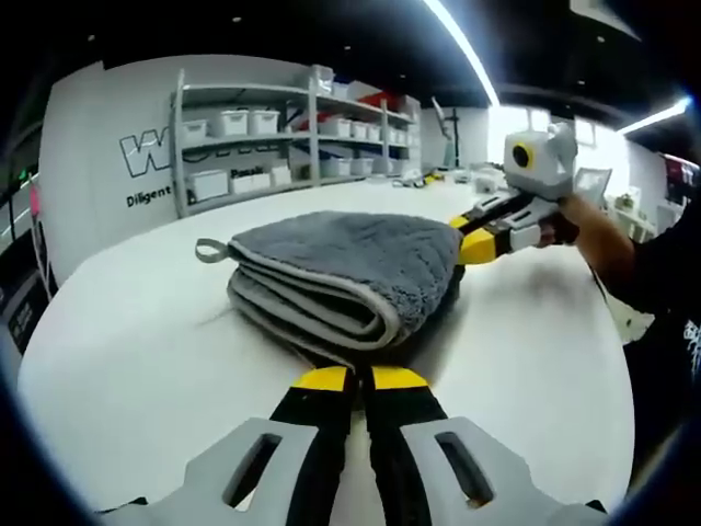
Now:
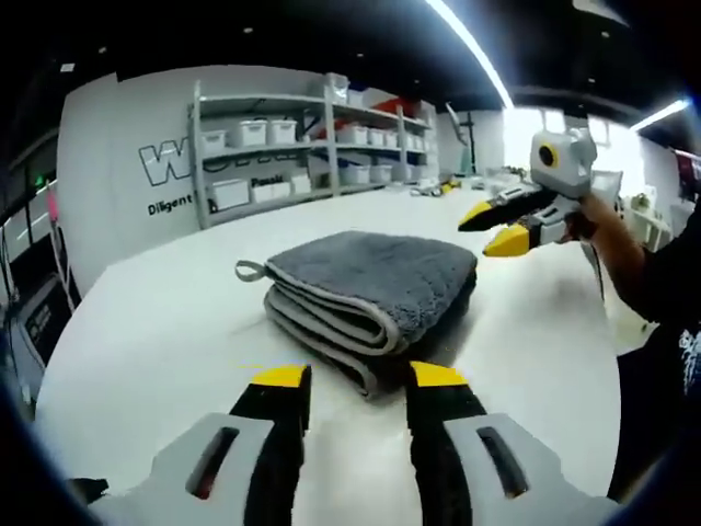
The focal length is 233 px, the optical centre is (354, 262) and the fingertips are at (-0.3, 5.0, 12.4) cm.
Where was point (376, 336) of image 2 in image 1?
[366, 326]
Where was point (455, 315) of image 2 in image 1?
[447, 303]
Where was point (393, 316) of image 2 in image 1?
[391, 300]
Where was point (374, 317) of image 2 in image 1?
[365, 301]
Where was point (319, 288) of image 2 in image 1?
[292, 266]
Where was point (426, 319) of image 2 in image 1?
[428, 304]
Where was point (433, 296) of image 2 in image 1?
[433, 278]
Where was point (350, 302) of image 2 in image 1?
[334, 282]
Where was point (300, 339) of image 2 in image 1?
[268, 330]
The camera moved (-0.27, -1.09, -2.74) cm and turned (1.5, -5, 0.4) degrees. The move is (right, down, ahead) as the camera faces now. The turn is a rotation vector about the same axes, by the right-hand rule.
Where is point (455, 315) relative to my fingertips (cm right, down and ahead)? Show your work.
In image 1: (447, 303)
Lens distortion: too large to triangulate
Depth ≈ 21.5 cm
Right of the camera ≈ 10.1 cm
Down from the camera ≈ 5.3 cm
Offset = (right, down, depth) − fingertips = (10.1, 5.3, 21.5) − (-0.3, 5.0, 12.4) = (10.4, 0.3, 9.1) cm
Between the fingers? no
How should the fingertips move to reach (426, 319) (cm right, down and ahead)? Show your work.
In image 1: (428, 304)
Lens distortion: too large to triangulate
Depth ≈ 13.8 cm
Right of the camera ≈ 4.5 cm
Down from the camera ≈ 3.6 cm
Offset = (right, down, depth) − fingertips = (4.5, 3.6, 13.8) − (-0.3, 5.0, 12.4) = (4.8, -1.4, 1.4) cm
Between the fingers? maybe
